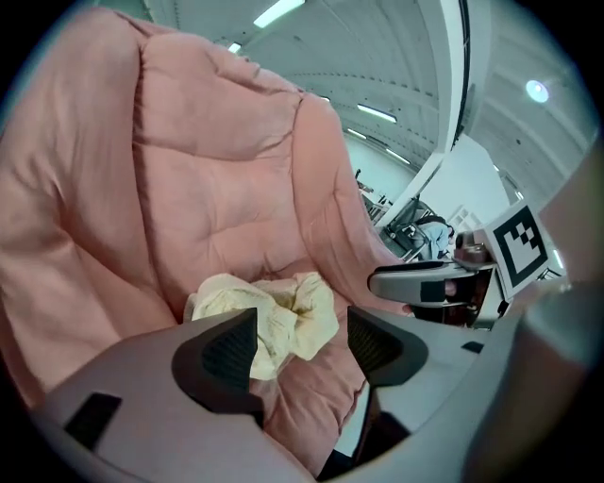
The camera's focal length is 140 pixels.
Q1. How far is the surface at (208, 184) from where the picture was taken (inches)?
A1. 8.7

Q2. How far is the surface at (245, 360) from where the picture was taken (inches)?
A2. 2.6

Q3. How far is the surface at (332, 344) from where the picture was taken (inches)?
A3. 12.1

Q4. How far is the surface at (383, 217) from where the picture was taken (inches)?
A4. 133.7

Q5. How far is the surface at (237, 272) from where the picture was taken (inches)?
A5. 11.6

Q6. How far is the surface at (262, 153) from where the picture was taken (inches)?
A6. 11.4

